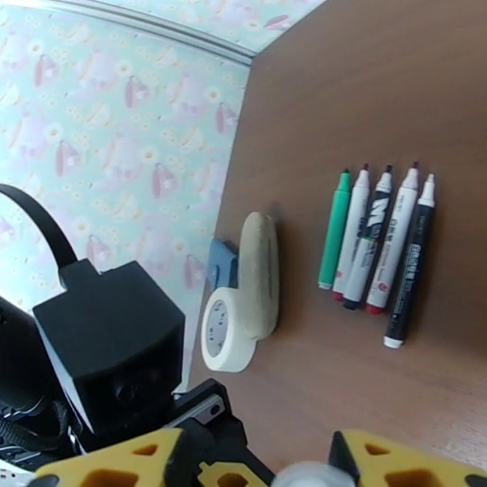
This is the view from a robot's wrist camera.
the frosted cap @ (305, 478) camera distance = 6.7cm
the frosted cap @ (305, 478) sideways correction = Right: 0.5cm
